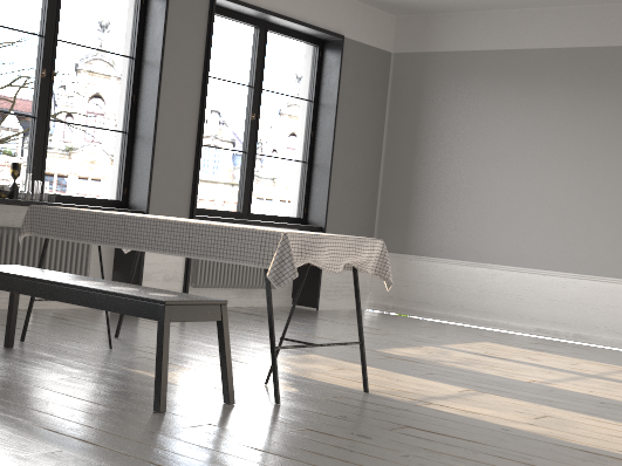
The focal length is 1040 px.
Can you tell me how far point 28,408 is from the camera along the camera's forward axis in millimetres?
4102

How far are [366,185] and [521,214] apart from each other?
64.2 inches

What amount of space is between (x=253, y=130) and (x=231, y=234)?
4.50 meters

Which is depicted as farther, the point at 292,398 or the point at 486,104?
the point at 486,104

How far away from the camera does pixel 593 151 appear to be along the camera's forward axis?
9.20 m

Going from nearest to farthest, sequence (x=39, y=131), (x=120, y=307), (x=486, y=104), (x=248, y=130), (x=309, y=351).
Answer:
(x=120, y=307), (x=309, y=351), (x=39, y=131), (x=248, y=130), (x=486, y=104)

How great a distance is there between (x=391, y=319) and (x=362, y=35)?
109 inches

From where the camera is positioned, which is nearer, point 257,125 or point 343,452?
point 343,452

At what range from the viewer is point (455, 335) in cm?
873

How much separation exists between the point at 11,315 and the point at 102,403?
145cm

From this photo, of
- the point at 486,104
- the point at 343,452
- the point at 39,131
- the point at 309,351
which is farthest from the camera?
the point at 486,104

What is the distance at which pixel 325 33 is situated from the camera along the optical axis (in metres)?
9.59

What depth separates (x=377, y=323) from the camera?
9.09 m

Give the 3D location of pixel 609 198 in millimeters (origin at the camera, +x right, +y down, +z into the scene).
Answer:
(2607, -302, 9090)

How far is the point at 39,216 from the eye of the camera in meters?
5.76

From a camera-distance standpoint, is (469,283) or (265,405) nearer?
(265,405)

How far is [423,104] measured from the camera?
10307mm

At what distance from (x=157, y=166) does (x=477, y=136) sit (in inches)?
132

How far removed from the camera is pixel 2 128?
141 feet

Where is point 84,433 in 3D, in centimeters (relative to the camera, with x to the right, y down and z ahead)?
(-82, 73, 375)

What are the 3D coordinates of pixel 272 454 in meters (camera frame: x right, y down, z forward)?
(-0.14, 0.79, 3.72)

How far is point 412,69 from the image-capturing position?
1040 cm

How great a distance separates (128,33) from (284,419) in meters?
4.78
